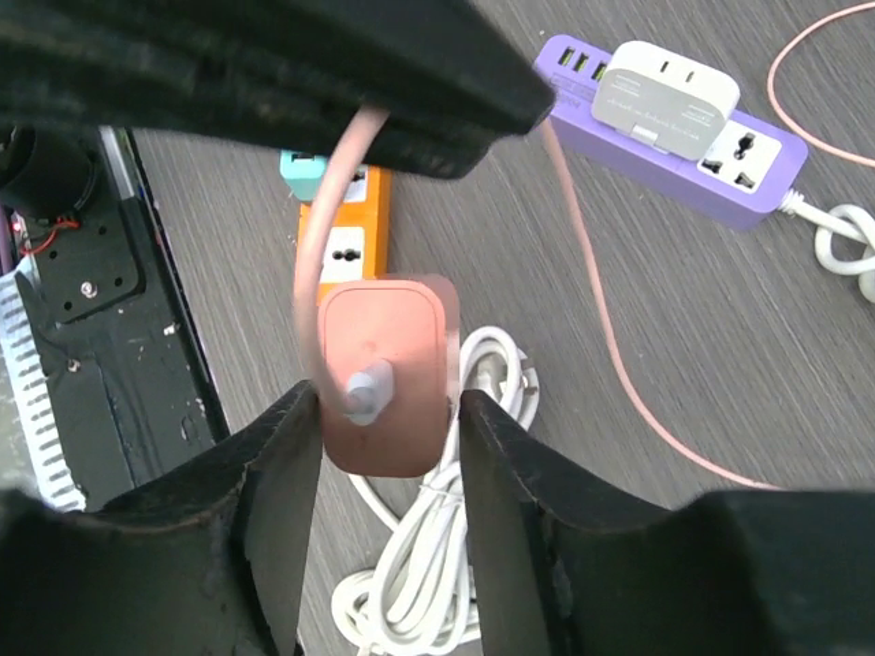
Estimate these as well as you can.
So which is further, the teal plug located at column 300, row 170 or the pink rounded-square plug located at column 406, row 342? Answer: The teal plug.
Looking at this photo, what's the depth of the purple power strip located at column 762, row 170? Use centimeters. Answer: Maybe 31.8 centimeters.
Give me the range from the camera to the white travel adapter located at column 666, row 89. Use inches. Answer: That's 11.1 inches.
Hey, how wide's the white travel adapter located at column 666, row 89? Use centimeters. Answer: Approximately 6.3 centimeters.
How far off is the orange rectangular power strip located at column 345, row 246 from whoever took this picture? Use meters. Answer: Around 0.351 meters.
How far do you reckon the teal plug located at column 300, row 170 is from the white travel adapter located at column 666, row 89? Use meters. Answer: 0.186 meters
